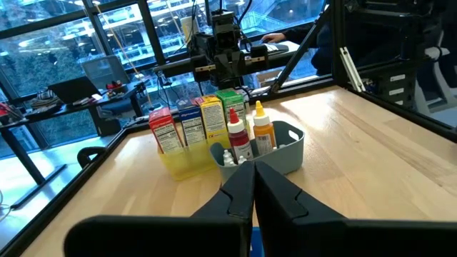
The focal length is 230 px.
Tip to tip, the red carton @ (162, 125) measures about 8.4 cm.
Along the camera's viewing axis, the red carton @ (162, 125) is 42.3 cm out.
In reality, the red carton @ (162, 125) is 4.2 cm wide.
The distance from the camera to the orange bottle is 38.9 cm.
